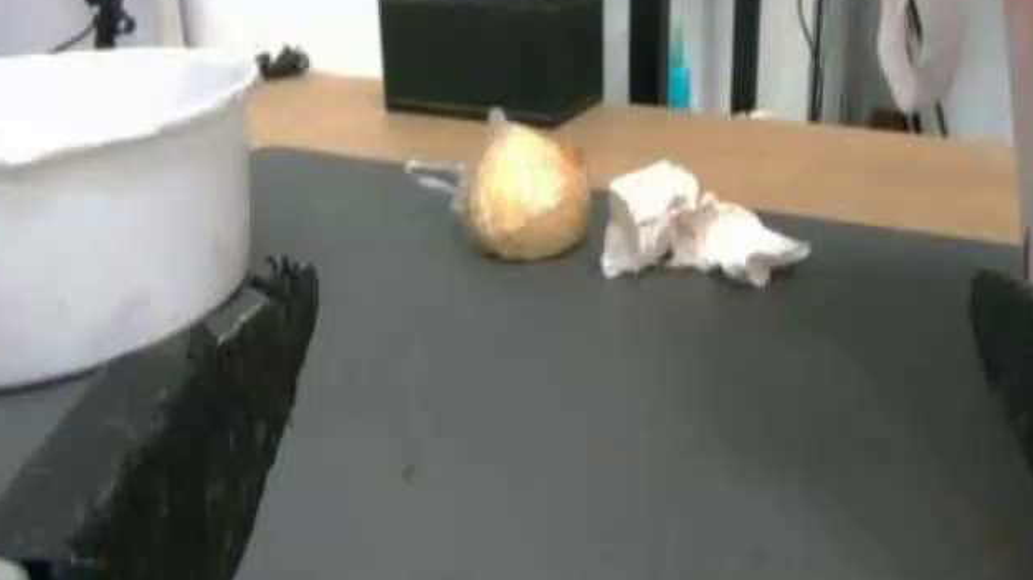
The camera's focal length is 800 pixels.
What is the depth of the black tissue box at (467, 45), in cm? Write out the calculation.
Real size ≈ 22.7 cm
Opposite edges: (381, 40), (602, 53)
Apparent size = √((602 - 381)² + (53 - 40)²) = 221 px
Distance = focal length · real size / apparent size = 800 · 22.7 / 221 = 82.2 cm
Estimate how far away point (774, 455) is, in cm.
33.6
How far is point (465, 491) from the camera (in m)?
0.320
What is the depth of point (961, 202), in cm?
58.3
